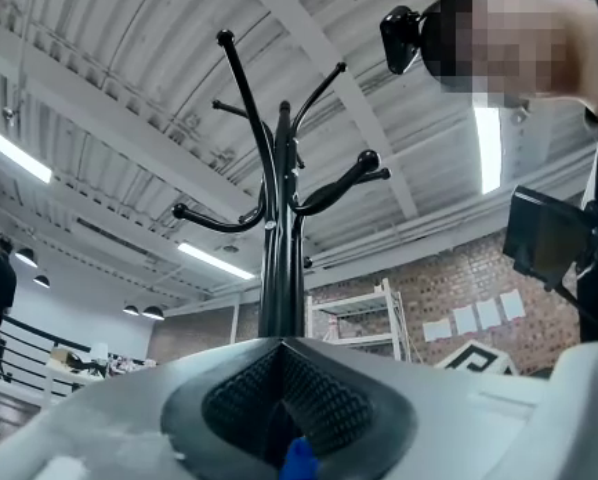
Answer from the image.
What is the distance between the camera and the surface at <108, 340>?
Approximately 379.9 cm.

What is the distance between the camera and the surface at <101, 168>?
Approximately 187.3 cm.

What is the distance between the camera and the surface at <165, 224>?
Approximately 291.2 cm.

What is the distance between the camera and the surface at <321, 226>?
Approximately 302.2 cm.

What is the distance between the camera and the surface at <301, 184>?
Approximately 234.2 cm.

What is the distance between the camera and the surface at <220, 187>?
Approximately 210.4 cm.

